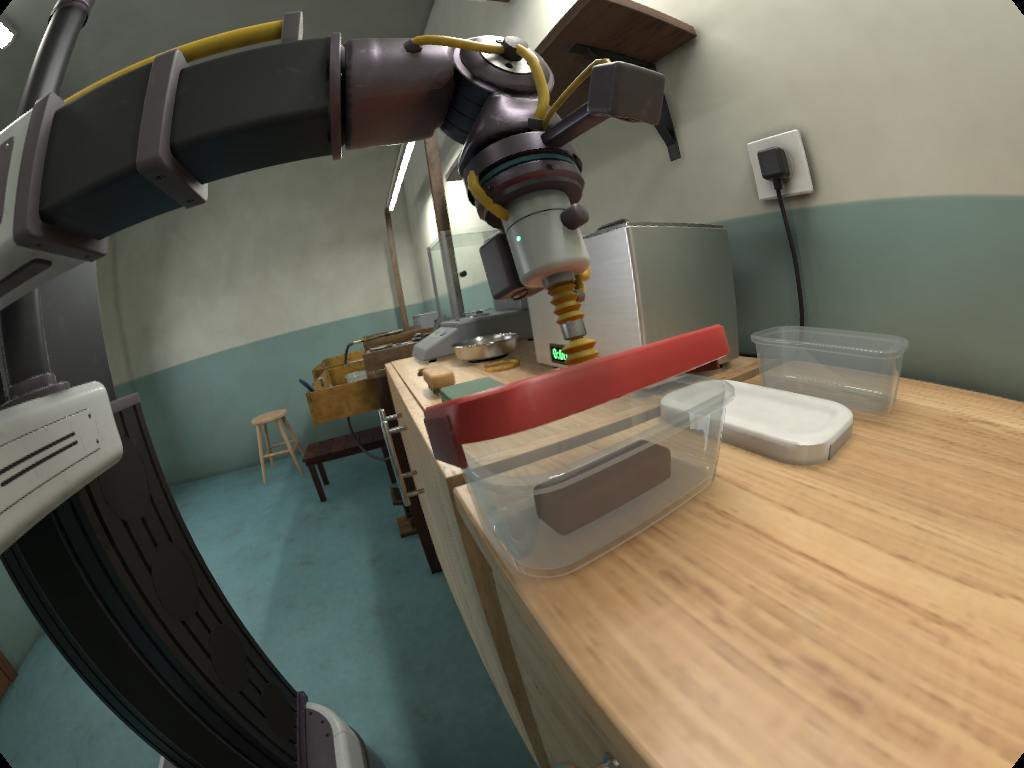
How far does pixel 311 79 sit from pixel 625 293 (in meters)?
0.34

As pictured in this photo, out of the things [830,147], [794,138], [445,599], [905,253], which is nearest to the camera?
[905,253]

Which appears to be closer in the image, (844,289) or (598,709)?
(598,709)

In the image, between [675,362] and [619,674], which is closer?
[619,674]

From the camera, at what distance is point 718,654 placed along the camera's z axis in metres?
0.10

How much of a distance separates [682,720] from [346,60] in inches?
12.20

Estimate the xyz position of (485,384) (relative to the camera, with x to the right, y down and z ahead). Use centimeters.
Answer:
(-3.0, 0.1, 43.1)

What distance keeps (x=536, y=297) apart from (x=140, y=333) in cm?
352.4

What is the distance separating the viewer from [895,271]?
253 mm

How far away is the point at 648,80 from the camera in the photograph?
106mm

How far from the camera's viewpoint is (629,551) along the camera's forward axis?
16.8 cm

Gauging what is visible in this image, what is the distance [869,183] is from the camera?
0.25 meters

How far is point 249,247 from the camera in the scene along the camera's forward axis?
2.40m

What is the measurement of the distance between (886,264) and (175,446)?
3.98m

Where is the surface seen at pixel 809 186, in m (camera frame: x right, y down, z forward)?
(0.358, -0.238, 0.315)

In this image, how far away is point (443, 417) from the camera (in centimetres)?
14.6

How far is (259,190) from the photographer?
2.34 m

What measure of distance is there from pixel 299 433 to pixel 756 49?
3370 millimetres

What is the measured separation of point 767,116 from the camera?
0.33 meters

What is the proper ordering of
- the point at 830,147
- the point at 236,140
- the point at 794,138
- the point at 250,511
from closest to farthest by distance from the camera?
1. the point at 236,140
2. the point at 830,147
3. the point at 794,138
4. the point at 250,511

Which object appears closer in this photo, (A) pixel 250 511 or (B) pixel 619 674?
(B) pixel 619 674

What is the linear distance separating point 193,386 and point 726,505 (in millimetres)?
3515

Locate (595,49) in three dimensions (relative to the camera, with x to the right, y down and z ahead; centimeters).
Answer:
(12.8, -51.5, 41.5)
